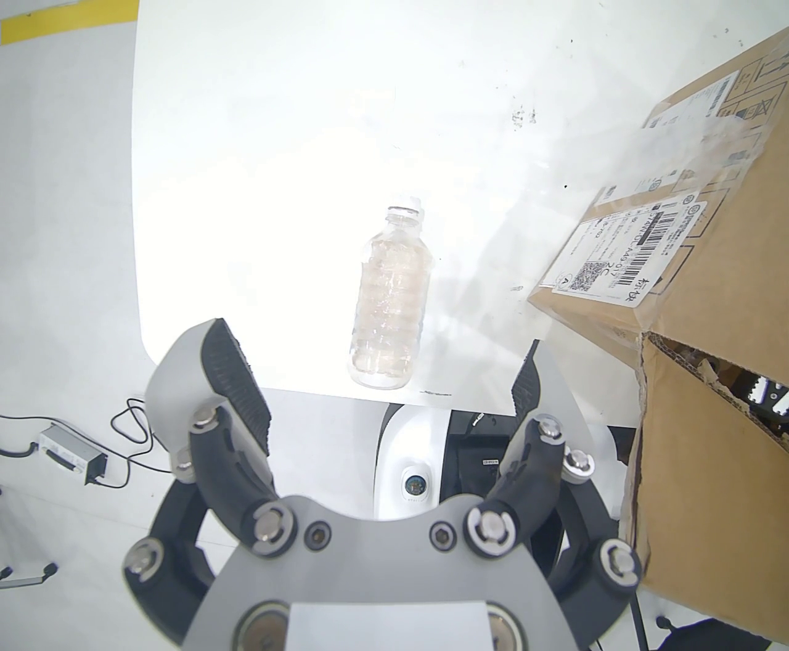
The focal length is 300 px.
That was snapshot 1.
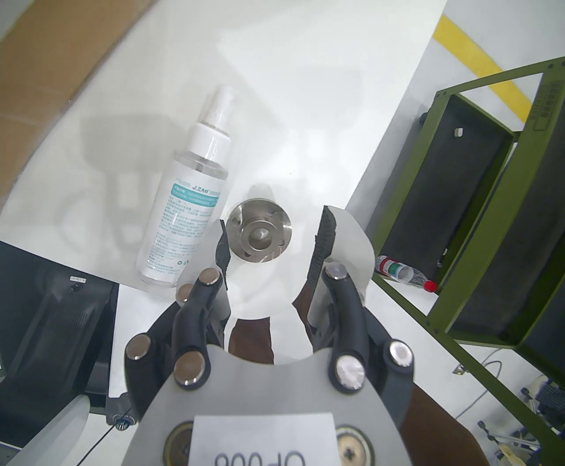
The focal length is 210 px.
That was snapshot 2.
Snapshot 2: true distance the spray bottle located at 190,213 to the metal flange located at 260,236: 0.056 m
